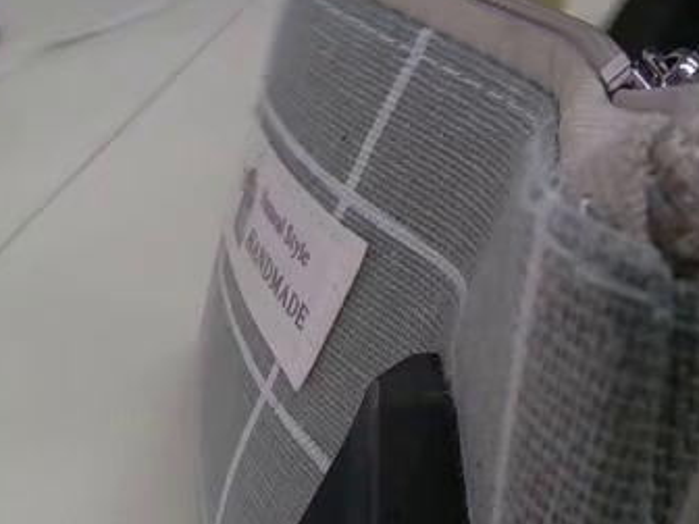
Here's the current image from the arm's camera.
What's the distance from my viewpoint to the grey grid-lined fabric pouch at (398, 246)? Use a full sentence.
From where the picture was taken, the grey grid-lined fabric pouch at (398, 246) is about 10.5 cm away.
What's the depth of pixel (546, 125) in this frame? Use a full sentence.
From the lens, pixel (546, 125) is about 7.8 cm away.
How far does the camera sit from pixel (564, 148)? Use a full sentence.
The distance from the camera to pixel (564, 148) is 6.6 cm.
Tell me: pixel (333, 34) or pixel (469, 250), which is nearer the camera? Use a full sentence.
Looking at pixel (333, 34) and pixel (469, 250), the camera sits closer to pixel (469, 250).
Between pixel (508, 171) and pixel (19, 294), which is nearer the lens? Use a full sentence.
Comparing pixel (19, 294) with pixel (508, 171), the nearer to the camera is pixel (508, 171).
